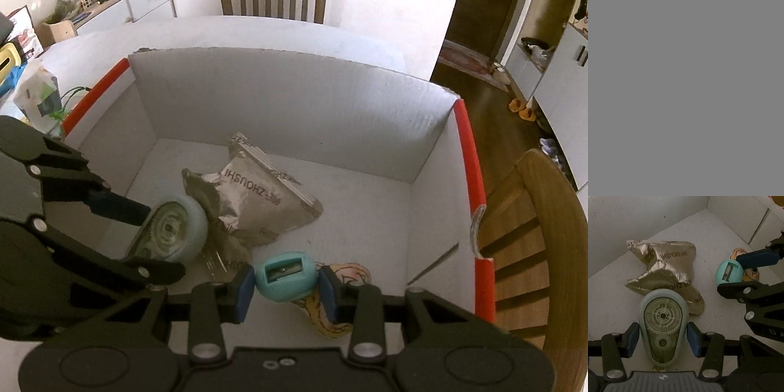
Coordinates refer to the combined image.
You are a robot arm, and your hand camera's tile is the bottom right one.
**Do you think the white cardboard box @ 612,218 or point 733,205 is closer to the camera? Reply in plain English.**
The white cardboard box @ 612,218, by the look of it.

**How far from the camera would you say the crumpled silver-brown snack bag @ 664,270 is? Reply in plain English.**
Around 168 mm.

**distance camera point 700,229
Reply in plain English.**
That's 250 mm.

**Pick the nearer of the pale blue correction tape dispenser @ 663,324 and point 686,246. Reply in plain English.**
The pale blue correction tape dispenser @ 663,324 is nearer the lens.

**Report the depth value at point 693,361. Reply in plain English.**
182 mm.

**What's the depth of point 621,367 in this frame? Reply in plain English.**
I'd estimate 63 mm.

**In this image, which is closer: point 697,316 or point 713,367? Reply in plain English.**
That's point 713,367.

